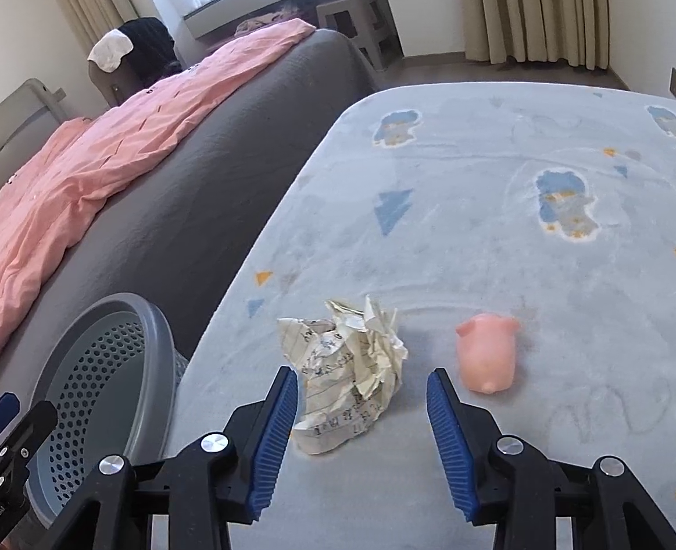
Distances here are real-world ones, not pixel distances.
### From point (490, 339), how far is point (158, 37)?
That's roughly 2158 millimetres.

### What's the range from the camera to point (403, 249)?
About 265 millimetres from the camera.

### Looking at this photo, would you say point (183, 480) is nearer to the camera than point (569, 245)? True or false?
True.

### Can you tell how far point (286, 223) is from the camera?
I'd say 332 millimetres.

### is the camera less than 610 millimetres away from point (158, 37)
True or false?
False.

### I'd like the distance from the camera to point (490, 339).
Roughly 171 millimetres.

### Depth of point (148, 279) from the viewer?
Depth: 460 millimetres.

